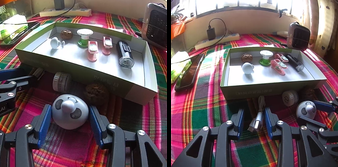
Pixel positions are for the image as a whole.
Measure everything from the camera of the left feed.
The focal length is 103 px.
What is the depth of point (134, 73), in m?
0.157
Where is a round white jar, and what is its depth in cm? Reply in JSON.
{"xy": [61, 82], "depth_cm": 12.7}
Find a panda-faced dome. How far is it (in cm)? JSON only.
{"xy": [70, 112], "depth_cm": 10.6}
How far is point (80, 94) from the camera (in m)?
0.142
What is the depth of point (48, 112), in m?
0.103
